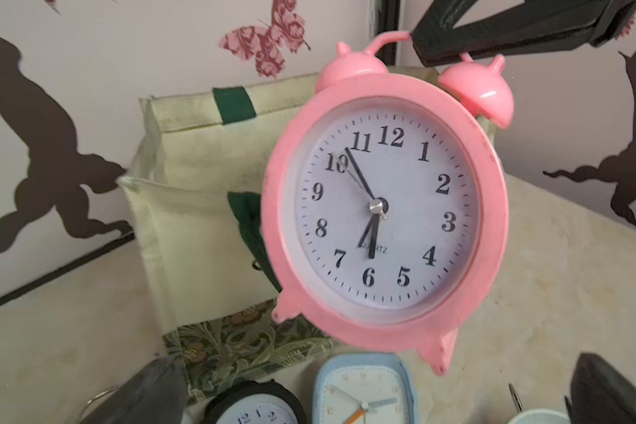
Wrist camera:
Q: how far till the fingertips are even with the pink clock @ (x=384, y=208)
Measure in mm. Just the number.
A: 74
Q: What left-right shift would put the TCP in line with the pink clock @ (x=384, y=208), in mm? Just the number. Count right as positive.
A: 6
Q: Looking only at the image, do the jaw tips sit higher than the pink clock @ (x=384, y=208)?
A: no
